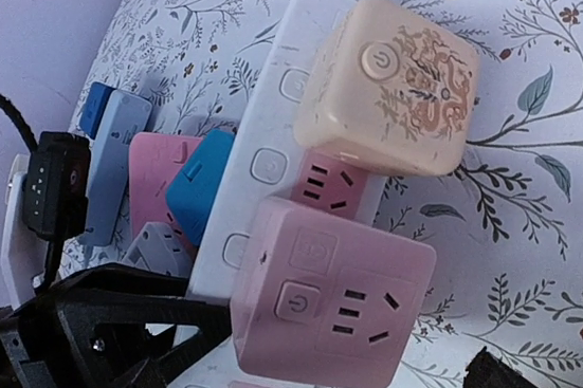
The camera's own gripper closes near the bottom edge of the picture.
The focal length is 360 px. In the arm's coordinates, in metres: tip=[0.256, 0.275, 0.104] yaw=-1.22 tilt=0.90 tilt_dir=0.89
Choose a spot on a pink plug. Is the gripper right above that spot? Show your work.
Pink plug: at (331, 289)
Where the gripper would land: (358, 367)
Gap right in the picture ≈ -0.002 m
Gap up in the picture ≈ 0.027 m
Picture right, in the arm's axes = (cos(yaw), sin(yaw)) = (cos(-1.22), sin(-1.22)) = (0.344, -0.939)
Picture up, in the arm's axes = (-sin(yaw), cos(yaw)) = (0.939, 0.344)
Move = gap right × picture right + gap up × picture up = -0.002 × (0.344, -0.939) + 0.027 × (0.939, 0.344) = (0.025, 0.011) m
New position = tip + move = (0.256, 0.275) + (0.025, 0.011) = (0.281, 0.286) m
Length of the move = √(0.025² + 0.011²) = 0.027 m
Lined up (within 0.02 m)? 0.027 ≥ 0.02, so no
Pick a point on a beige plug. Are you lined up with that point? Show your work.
Beige plug: at (387, 104)
Where the gripper would land: (358, 367)
Gap right in the picture ≈ 0.024 m
Gap up in the picture ≈ 0.085 m
Picture right, in the arm's axes = (cos(yaw), sin(yaw)) = (cos(-1.22), sin(-1.22)) = (0.344, -0.939)
Picture up, in the arm's axes = (-sin(yaw), cos(yaw)) = (0.939, 0.344)
Move = gap right × picture right + gap up × picture up = 0.024 × (0.344, -0.939) + 0.085 × (0.939, 0.344) = (0.088, 0.007) m
New position = tip + move = (0.256, 0.275) + (0.088, 0.007) = (0.344, 0.282) m
Length of the move = √(0.088² + 0.007²) = 0.088 m
Lined up (within 0.02 m)? 0.088 ≥ 0.02, so no
